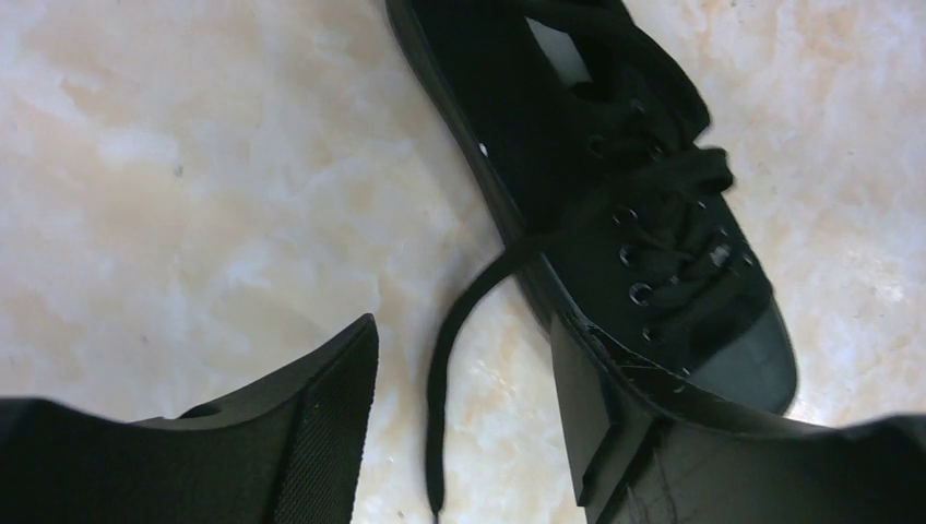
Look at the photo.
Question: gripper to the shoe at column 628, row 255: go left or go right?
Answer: Right.

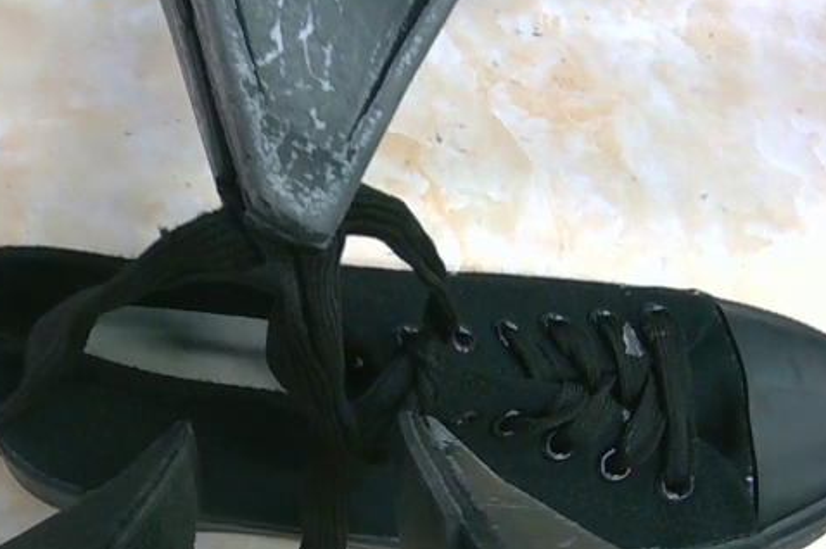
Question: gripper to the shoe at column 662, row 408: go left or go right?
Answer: Right.

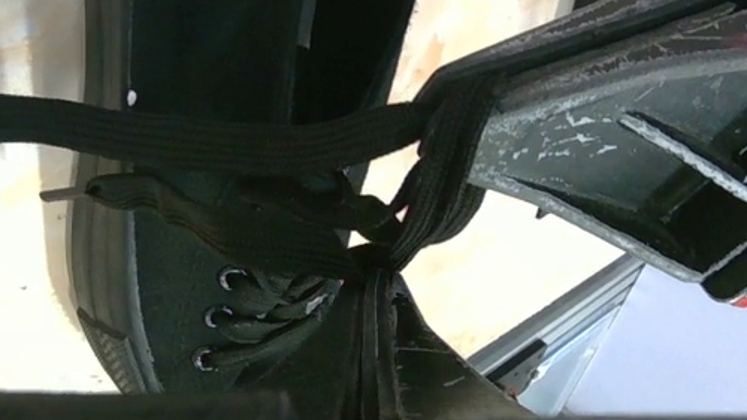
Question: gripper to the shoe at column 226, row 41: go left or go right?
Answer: Left.

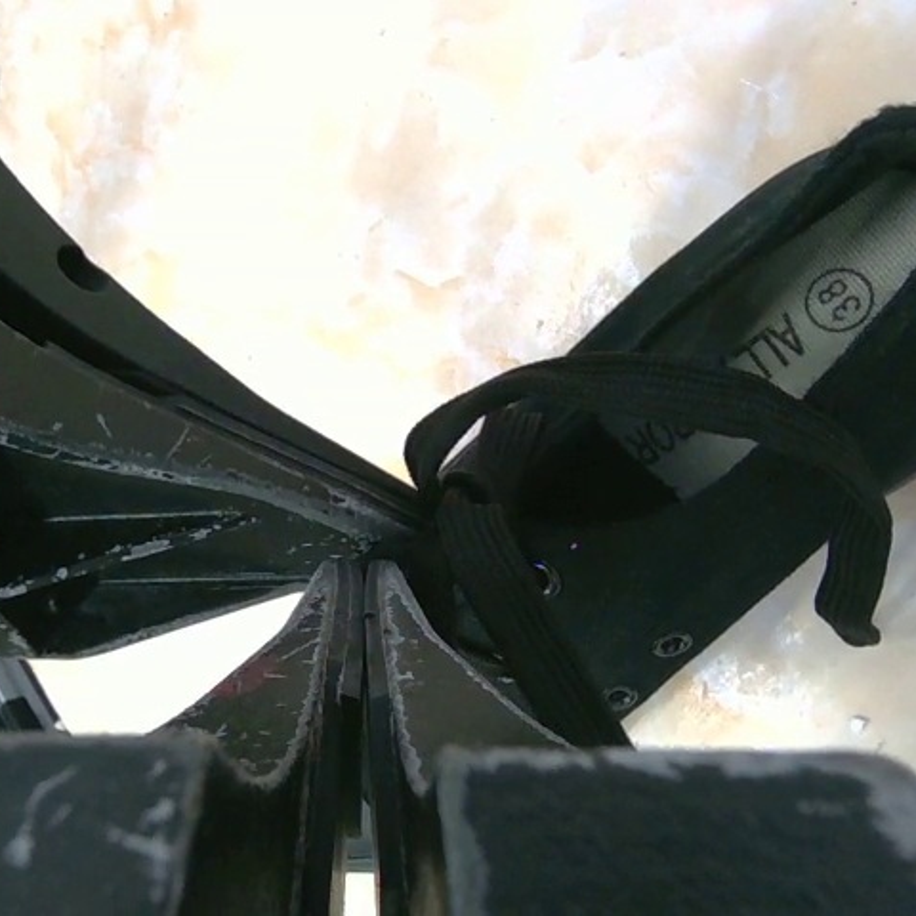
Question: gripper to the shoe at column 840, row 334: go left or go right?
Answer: Right.

